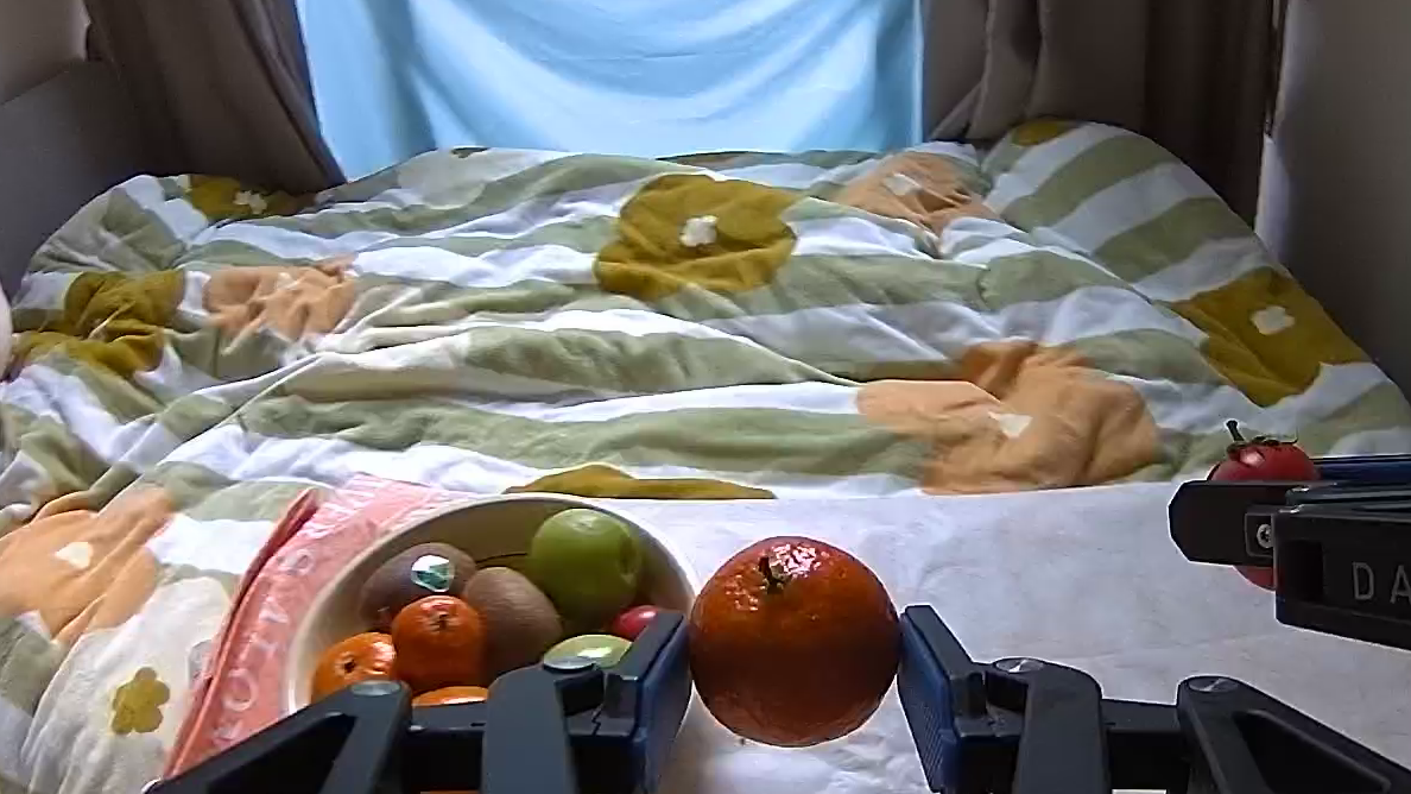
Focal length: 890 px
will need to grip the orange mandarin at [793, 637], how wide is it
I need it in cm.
The real-world width of the orange mandarin at [793, 637] is close to 3.4 cm.
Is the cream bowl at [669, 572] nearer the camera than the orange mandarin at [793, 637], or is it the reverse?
Between the cream bowl at [669, 572] and the orange mandarin at [793, 637], the one closer to the camera is the orange mandarin.
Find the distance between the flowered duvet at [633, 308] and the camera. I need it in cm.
In camera coordinates, the flowered duvet at [633, 308] has a depth of 98.8 cm.
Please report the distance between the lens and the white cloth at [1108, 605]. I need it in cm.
The image puts the white cloth at [1108, 605] at a depth of 41.2 cm.
